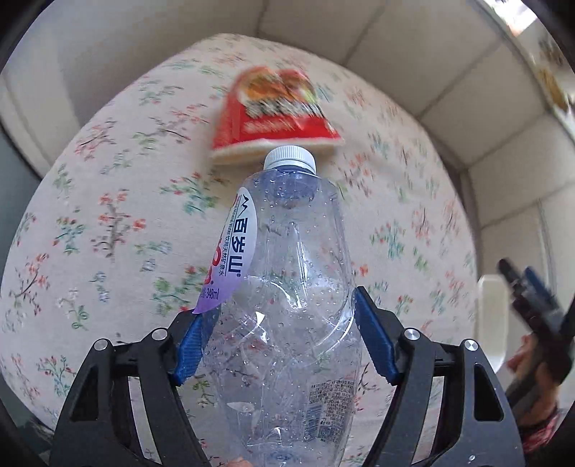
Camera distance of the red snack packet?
Its depth is about 17.5 centimeters.
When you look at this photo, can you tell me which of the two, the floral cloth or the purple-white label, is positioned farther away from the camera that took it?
Probably the floral cloth.
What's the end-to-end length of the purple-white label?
It measures roughly 4.8 centimeters.
